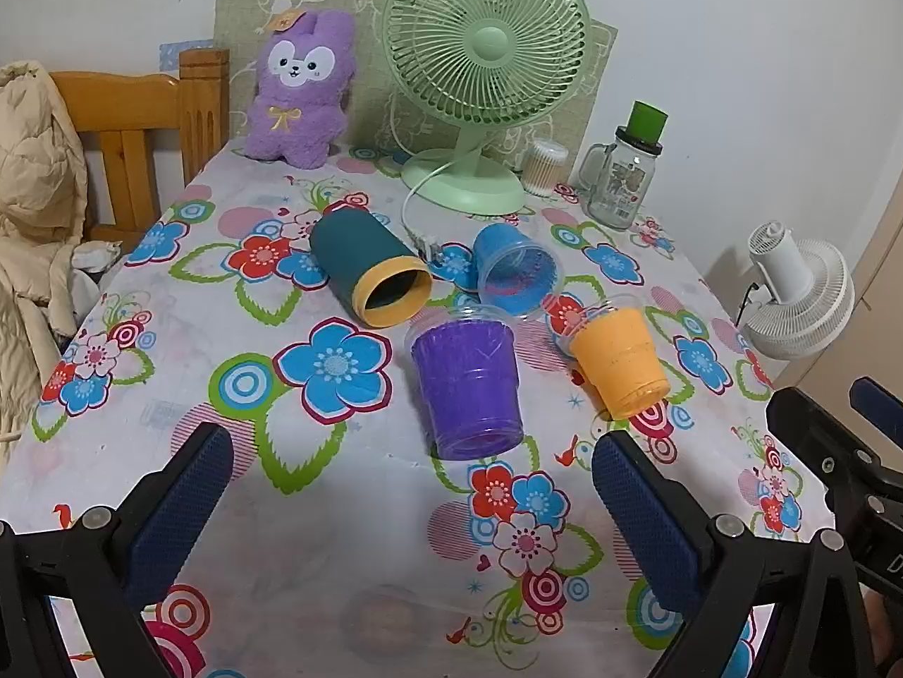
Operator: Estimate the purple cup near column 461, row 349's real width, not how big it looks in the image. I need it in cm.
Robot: approx. 6.0 centimeters
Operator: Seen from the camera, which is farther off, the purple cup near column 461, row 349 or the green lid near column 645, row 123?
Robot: the green lid
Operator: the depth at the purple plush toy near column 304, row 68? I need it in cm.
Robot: approx. 48.9 centimeters
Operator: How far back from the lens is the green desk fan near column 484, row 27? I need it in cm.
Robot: approx. 35.4 centimeters
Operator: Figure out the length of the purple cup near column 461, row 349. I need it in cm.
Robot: approx. 9.5 centimeters
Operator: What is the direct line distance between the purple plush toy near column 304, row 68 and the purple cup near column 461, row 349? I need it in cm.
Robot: approx. 43.5 centimeters
